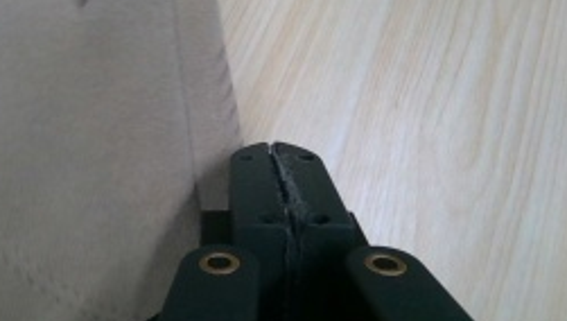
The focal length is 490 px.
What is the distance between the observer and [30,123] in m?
0.095

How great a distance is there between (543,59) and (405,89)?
5.7cm

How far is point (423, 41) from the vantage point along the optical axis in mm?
160

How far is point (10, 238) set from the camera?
8.7 cm

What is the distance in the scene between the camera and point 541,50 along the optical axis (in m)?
0.175

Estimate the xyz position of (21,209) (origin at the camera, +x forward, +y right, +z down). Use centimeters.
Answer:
(8.9, -5.0, 0.9)

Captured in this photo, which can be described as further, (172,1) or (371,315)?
(172,1)

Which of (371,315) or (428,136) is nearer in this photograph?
(371,315)

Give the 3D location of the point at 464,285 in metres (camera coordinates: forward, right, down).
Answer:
(0.137, 0.047, 0.033)

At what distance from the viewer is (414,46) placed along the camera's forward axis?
0.159m

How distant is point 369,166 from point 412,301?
0.252 feet

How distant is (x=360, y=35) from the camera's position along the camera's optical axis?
0.504 feet

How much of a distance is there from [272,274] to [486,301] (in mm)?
83

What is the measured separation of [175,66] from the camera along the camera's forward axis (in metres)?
0.115

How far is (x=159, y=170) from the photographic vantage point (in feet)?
0.333

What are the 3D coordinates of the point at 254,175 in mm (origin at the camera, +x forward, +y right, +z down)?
(94, -6, 3)

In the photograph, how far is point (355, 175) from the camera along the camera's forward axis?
0.137m

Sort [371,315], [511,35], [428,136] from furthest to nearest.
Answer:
[511,35], [428,136], [371,315]

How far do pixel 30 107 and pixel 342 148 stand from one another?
3.17 inches

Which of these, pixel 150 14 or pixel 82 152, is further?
pixel 150 14

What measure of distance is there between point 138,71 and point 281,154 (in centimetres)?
3.9

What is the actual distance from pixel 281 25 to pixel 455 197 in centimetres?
7.0

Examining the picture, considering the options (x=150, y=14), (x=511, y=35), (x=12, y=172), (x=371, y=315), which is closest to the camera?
(x=371, y=315)
